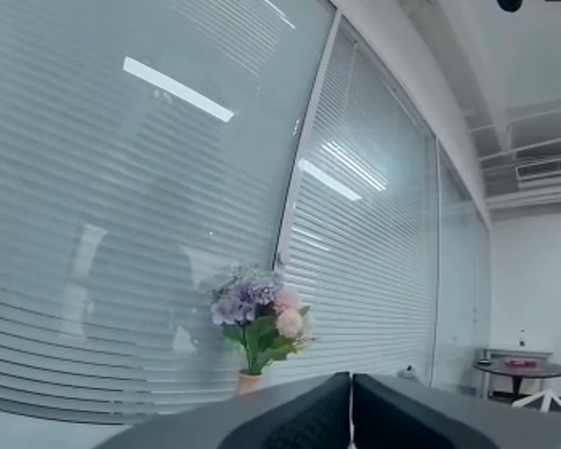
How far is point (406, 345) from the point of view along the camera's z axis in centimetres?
90.5

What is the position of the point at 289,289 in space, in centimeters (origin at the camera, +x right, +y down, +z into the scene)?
(1.3, 11.5, 42.6)

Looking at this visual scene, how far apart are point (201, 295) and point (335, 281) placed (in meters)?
0.405

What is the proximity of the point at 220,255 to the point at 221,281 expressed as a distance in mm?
56

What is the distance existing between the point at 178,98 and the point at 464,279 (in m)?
2.091

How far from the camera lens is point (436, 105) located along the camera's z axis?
1.625 meters

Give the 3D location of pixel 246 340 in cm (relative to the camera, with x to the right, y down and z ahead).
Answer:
(-6.8, 20.3, 41.0)

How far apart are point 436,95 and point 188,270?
2.242 m

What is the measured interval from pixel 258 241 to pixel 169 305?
0.245m

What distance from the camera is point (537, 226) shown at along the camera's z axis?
2087mm

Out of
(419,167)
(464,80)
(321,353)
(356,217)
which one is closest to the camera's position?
(321,353)

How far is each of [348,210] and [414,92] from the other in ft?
3.796

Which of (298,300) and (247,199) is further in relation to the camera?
(247,199)

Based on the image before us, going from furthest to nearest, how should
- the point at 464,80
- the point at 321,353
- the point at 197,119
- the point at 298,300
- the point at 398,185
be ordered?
the point at 464,80 > the point at 398,185 > the point at 321,353 > the point at 197,119 > the point at 298,300

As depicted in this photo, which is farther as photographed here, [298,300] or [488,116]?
[488,116]

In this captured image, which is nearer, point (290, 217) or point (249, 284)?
point (249, 284)

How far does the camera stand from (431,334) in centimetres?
107.6

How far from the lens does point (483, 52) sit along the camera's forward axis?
1.471m

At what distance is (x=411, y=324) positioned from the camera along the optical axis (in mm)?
958

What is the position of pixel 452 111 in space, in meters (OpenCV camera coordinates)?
(1.674, -1.237, 1.974)

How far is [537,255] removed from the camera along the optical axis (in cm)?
196.9

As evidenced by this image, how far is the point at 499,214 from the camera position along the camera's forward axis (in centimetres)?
261.8

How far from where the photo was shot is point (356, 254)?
0.803 metres
